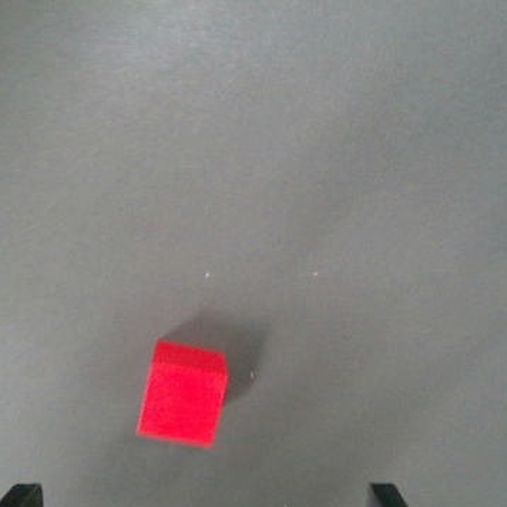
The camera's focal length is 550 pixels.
> Let me know whether the small bright red cube @ (187, 378) exceeds 60 mm in width.
A. No
B. Yes
A
> What's the distance to the small bright red cube @ (187, 378) from the camera position?
A. 240 mm
B. 1033 mm
C. 498 mm
A
